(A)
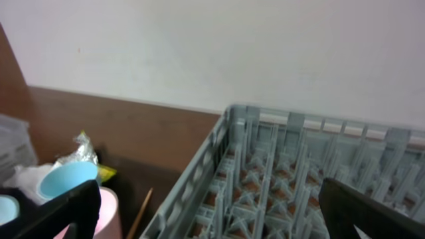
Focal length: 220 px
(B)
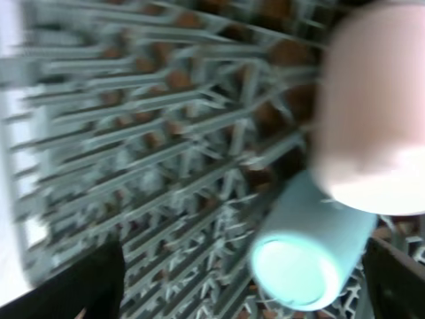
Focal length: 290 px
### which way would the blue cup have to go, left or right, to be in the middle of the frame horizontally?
left

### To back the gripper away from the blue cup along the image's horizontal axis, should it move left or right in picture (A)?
right

